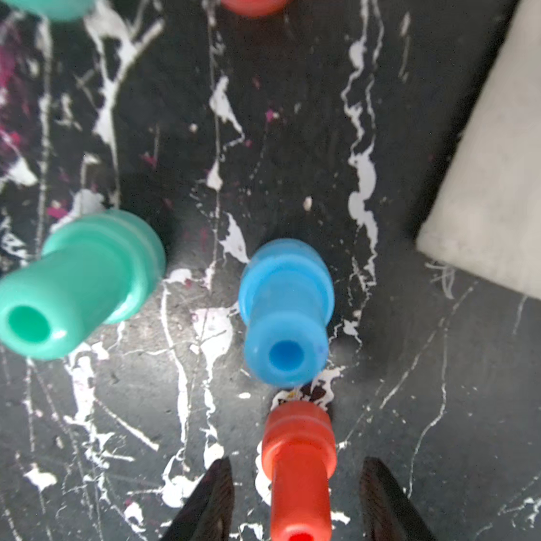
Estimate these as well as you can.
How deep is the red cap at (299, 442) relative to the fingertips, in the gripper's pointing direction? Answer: About 1.1 cm.
